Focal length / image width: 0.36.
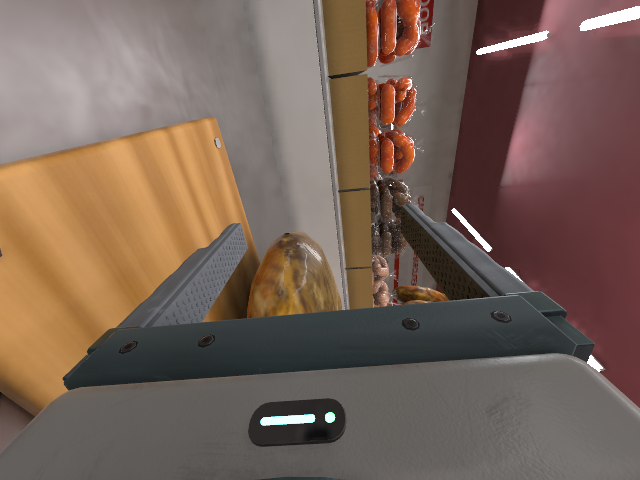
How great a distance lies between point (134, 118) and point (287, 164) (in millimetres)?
480

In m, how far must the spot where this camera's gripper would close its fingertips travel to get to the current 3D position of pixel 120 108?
0.194

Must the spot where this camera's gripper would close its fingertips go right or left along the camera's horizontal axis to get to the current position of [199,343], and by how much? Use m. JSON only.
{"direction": "left", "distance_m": 0.036}

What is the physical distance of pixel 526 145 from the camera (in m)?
3.144

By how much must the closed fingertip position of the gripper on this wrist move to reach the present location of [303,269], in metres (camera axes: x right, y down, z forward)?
(-0.021, 0.047, 0.105)

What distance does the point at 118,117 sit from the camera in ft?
0.680

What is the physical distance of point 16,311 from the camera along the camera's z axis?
0.400ft

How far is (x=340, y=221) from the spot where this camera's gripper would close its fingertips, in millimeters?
627

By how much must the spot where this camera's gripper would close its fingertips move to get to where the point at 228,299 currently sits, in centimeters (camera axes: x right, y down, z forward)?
(-11.9, 8.7, 11.7)

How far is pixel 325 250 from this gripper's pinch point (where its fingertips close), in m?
0.619

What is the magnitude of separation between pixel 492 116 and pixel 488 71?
698mm

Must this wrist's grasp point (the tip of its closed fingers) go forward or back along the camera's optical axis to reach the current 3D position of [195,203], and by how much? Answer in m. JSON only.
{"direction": "forward", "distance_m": 0.062}

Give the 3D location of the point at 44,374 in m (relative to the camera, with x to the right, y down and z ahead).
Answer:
(-0.143, 0.070, 0.131)

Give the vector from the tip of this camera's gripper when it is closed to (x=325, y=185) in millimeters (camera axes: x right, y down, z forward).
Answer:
(15, -143, 502)

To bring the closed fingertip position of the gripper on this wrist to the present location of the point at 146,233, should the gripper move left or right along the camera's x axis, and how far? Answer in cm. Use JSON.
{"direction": "left", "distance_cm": 14.0}

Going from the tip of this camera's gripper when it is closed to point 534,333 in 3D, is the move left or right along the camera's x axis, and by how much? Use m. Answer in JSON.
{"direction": "right", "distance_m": 0.052}

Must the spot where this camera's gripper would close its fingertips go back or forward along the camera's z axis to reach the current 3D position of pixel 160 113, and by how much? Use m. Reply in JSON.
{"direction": "forward", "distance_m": 0.047}

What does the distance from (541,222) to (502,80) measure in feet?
6.866

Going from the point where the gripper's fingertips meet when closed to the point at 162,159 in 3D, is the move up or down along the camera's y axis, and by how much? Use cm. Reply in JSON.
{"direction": "up", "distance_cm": 6.2}

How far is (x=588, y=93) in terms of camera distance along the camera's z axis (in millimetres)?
2308
